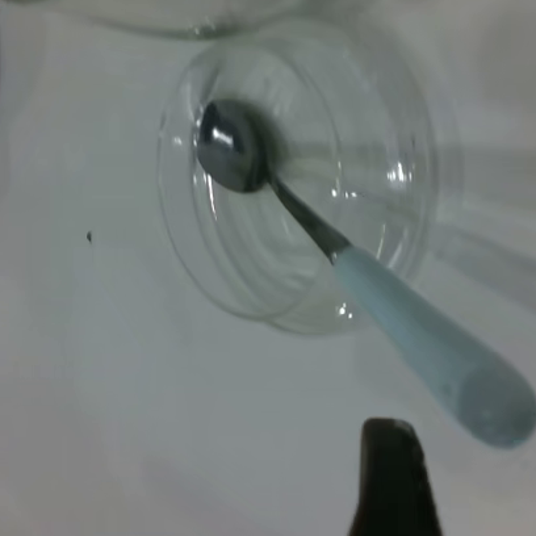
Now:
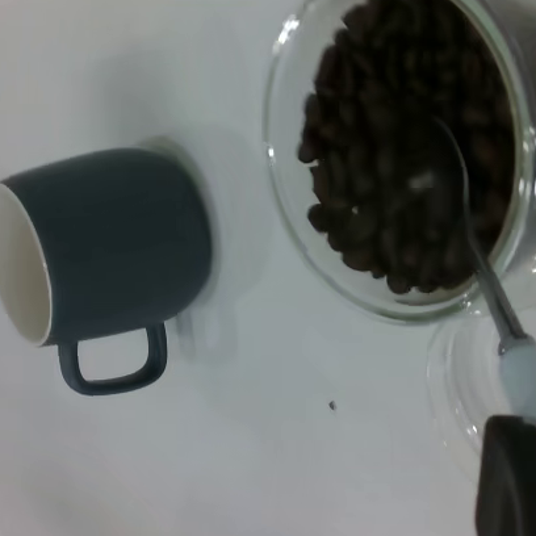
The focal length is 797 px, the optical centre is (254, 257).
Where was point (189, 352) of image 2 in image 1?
out of view
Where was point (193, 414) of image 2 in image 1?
out of view
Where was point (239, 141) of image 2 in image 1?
out of view
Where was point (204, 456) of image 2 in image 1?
out of view
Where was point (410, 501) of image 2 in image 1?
[150, 340]
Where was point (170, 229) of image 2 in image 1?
out of view
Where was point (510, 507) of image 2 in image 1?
on the gripper
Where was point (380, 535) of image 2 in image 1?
[122, 382]
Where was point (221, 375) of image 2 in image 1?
out of view
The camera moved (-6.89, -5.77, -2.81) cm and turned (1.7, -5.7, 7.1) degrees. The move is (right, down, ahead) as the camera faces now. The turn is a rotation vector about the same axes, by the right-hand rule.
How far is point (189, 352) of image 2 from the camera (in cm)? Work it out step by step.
In image 1: out of view, so can't triangulate
Depth ≈ 44.5 cm
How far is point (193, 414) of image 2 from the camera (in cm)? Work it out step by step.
In image 1: out of view, so can't triangulate
Depth ≈ 46.0 cm
